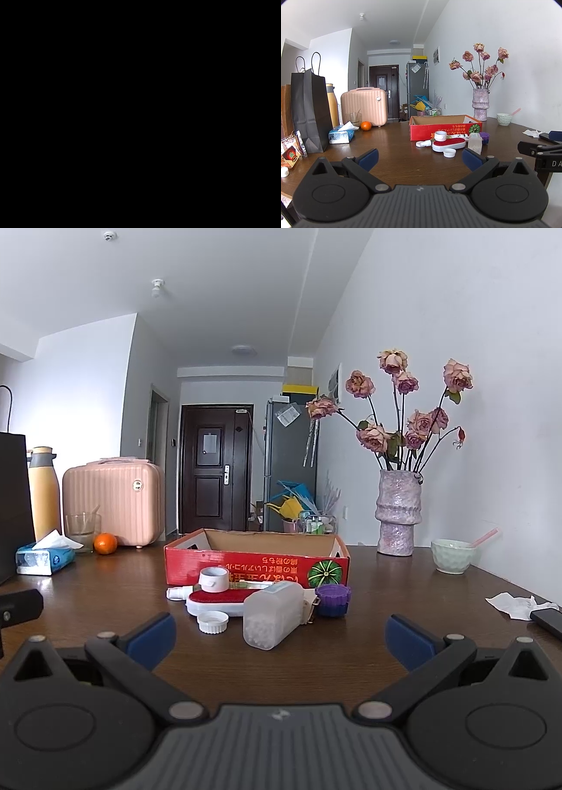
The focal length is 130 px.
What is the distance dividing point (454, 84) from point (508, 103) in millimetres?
1109

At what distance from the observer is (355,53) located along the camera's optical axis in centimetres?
292.4

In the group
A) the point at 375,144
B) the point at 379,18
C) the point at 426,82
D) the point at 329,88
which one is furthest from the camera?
the point at 426,82

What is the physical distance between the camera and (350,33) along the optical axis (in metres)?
2.393

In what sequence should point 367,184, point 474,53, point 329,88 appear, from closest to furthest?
1. point 367,184
2. point 329,88
3. point 474,53

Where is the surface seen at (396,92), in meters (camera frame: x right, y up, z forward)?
(-0.944, 0.967, 5.054)

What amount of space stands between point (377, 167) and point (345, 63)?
10.035 feet

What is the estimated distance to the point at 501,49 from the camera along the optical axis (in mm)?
665

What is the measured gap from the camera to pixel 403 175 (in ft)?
1.012

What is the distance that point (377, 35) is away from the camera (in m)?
3.120

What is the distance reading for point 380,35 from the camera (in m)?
3.168

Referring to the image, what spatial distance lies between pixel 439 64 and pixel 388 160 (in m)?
2.472

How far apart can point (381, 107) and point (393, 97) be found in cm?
441.2

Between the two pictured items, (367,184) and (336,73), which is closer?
(367,184)

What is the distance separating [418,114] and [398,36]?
7.801 ft

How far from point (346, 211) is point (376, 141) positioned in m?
0.543

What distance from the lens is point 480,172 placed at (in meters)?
0.071

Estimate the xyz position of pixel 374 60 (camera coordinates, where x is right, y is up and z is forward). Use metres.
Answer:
(-1.858, 2.251, 4.635)

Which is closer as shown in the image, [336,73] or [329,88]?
[329,88]

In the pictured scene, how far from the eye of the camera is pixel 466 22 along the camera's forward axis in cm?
125.2

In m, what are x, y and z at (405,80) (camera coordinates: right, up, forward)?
(-0.606, 1.465, 5.008)

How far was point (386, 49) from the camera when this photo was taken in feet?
14.269

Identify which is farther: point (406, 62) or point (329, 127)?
point (406, 62)
